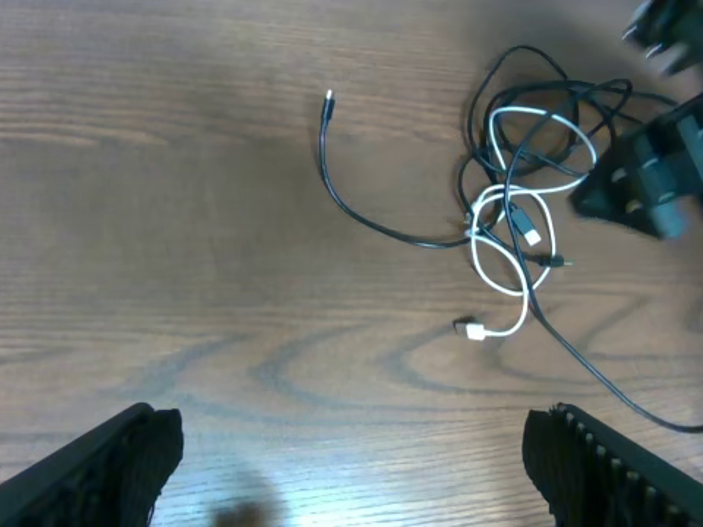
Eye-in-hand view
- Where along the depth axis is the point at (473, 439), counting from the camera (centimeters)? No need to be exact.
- 43 centimeters.
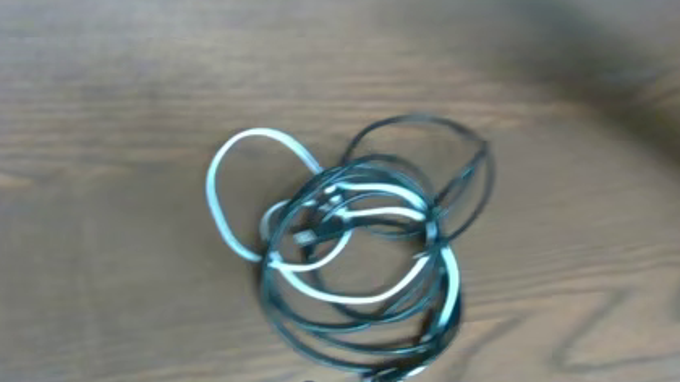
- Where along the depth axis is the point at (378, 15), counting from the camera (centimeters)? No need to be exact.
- 55 centimeters.
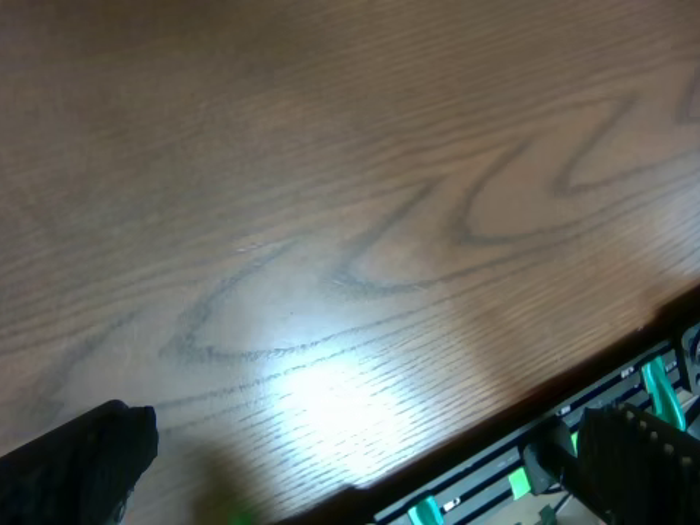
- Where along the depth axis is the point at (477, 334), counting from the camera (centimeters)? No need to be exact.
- 37 centimeters.
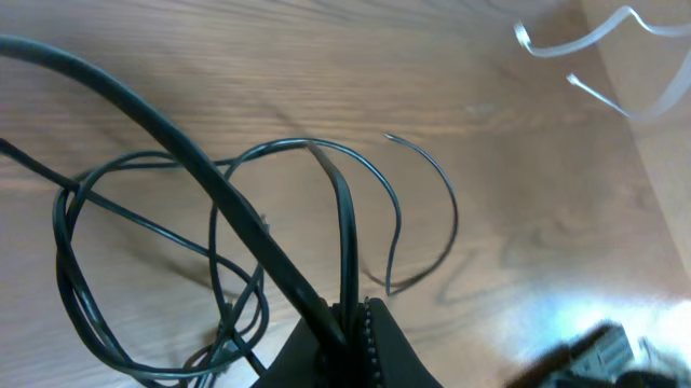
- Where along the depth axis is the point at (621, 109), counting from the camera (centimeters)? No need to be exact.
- 85 centimeters.
